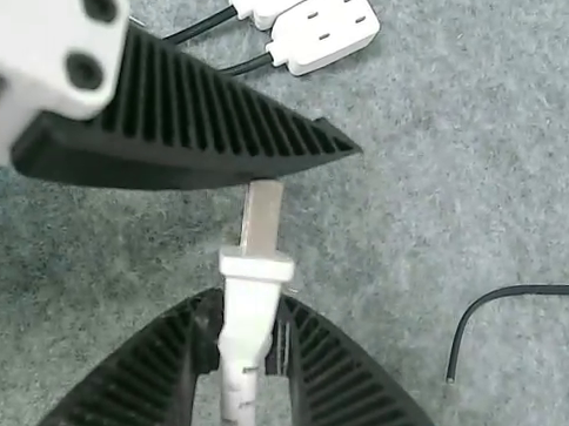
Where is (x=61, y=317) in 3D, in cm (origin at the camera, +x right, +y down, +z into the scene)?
(-9.8, 4.6, 23.2)

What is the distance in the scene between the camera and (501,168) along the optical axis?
0.30 m

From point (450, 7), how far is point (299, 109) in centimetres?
11.4

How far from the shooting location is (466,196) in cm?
29.0

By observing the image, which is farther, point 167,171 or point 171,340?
point 171,340

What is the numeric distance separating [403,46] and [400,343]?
16.2 cm

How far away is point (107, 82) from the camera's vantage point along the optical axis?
70 mm

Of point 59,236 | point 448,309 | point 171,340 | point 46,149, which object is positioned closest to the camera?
point 46,149

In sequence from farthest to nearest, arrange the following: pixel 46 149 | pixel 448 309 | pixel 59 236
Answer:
pixel 448 309
pixel 59 236
pixel 46 149

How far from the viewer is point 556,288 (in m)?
0.29

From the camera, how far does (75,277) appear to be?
23.6 centimetres

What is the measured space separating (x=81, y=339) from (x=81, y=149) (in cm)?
18.3

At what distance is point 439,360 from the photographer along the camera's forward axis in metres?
0.27

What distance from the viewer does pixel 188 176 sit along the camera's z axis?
8.8 cm

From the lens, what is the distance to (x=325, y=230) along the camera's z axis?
0.877ft

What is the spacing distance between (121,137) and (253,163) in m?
0.03

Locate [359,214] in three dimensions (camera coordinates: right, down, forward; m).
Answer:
(0.039, 0.001, 0.273)

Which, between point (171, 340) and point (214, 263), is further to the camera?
point (214, 263)

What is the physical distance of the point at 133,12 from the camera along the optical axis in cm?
26.3

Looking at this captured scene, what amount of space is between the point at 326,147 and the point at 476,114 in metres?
0.22

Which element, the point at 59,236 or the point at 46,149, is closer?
the point at 46,149

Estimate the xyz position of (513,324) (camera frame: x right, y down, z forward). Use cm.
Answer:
(12.2, 6.0, 28.3)

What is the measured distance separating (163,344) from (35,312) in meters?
0.15
